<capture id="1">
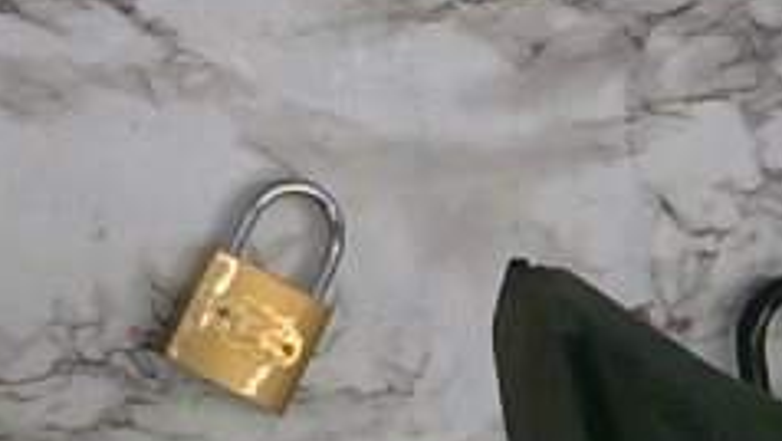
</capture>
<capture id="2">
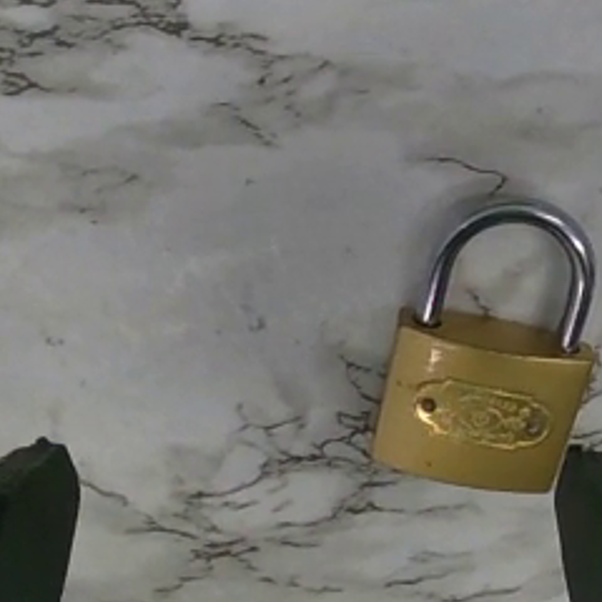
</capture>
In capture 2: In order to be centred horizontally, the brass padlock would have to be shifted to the left.
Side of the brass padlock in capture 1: left.
